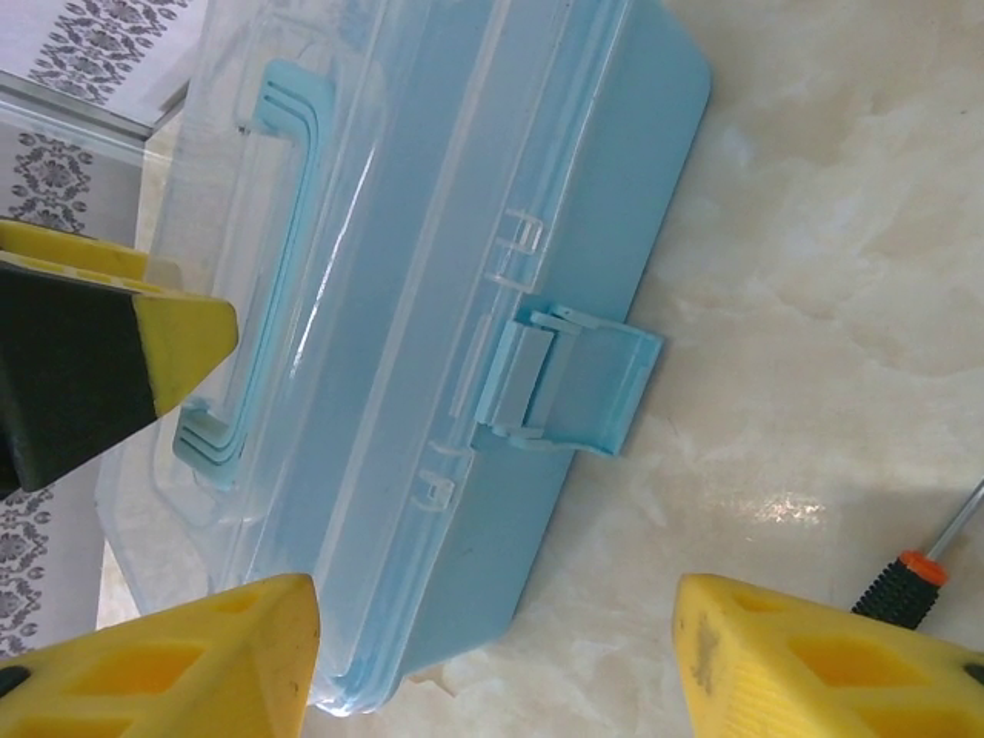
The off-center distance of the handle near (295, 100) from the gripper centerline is 6 centimeters left.
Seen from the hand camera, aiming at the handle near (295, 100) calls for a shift up.
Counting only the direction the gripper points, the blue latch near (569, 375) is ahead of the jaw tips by 11 centimeters.
